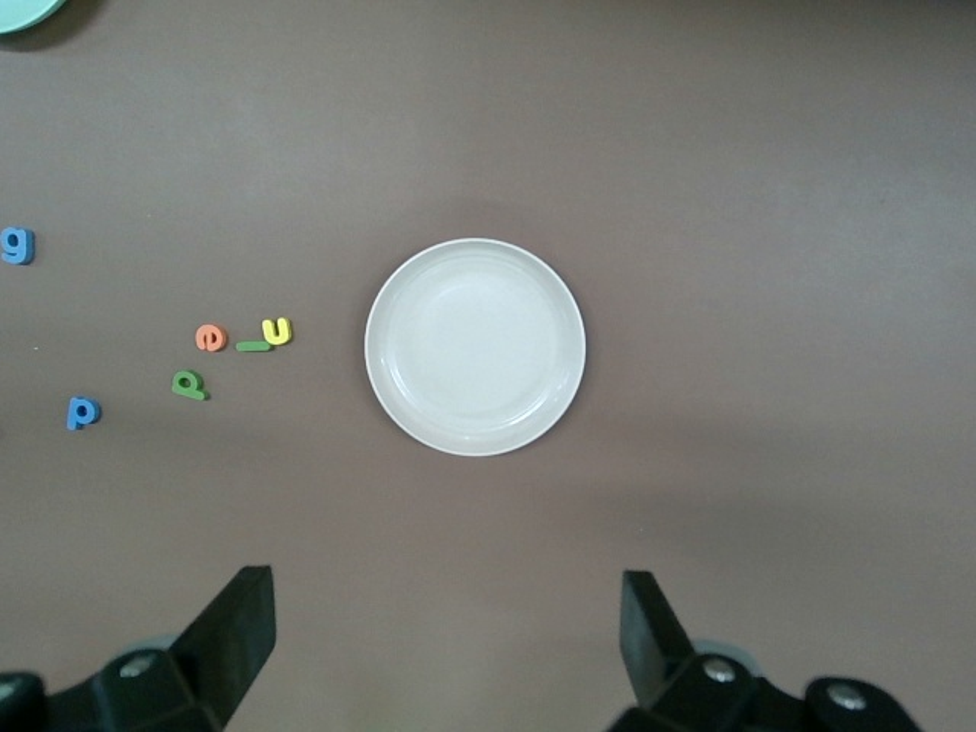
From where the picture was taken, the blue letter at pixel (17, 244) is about 548 mm away.
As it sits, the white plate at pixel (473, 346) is 19 mm tall.
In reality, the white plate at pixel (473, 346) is 199 mm wide.
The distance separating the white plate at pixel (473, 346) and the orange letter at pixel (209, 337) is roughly 249 mm.
